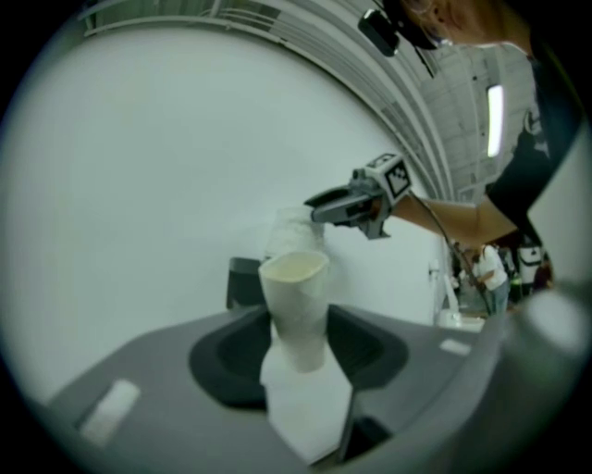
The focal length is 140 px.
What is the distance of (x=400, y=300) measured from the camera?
613 millimetres

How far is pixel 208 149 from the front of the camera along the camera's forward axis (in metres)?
0.25

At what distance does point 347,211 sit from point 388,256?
50.0cm

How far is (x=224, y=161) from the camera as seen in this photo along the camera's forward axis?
26.7 cm

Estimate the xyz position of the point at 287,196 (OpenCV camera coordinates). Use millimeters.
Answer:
(-28, -98, 338)

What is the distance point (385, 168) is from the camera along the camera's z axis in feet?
0.61

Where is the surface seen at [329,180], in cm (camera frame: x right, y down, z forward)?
(10.3, -18.1, 43.4)

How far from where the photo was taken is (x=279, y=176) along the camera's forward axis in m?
0.34

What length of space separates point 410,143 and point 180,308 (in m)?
2.25

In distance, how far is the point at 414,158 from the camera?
4.198 feet

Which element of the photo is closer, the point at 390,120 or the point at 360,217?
the point at 360,217

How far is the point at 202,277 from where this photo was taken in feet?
0.71

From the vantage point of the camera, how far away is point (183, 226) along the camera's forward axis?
8.36 inches

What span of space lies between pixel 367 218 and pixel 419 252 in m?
1.11

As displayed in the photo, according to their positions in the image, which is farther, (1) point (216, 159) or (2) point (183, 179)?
(1) point (216, 159)

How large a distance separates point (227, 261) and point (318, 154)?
16.86 inches

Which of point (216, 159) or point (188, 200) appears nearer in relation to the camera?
point (188, 200)

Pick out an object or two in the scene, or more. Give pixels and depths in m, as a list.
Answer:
- roll (290, 230): 0.223 m
